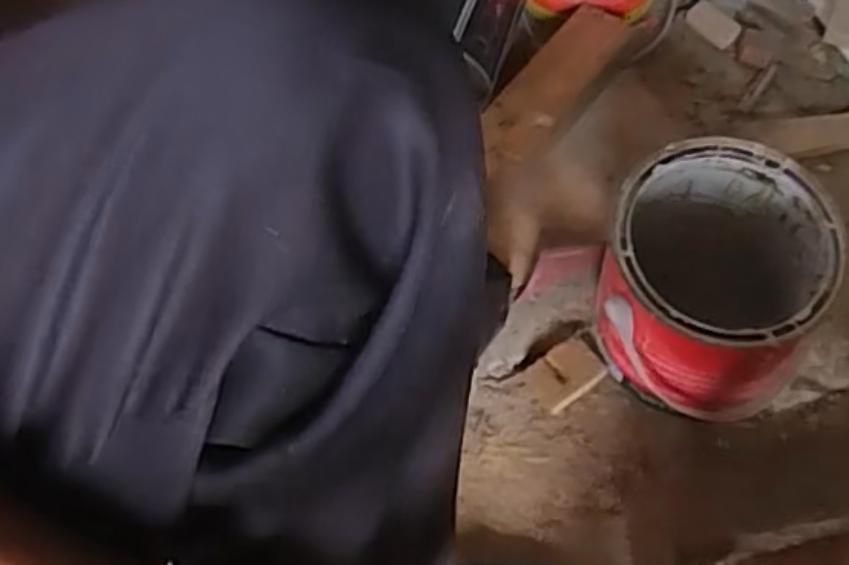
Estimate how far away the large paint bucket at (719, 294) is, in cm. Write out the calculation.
Endpoints: (719, 136), (719, 420)
Physical size ≈ 20.5 cm
Size in pixels = 420 - 136 = 284 px
Focal length ≈ 870 px
Distance from the camera = focal length · physical size / size in pixels = 870 · 20.5 / 284 = 62.8 cm
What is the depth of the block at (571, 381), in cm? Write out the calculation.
Endpoints: (534, 398), (594, 352)
Physical size ≈ 5.8 cm
Size in pixels = √((594 - 534)² + (398 - 352)²) = 76 px
Distance from the camera = focal length · physical size / size in pixels = 870 · 5.8 / 76 = 66.4 cm
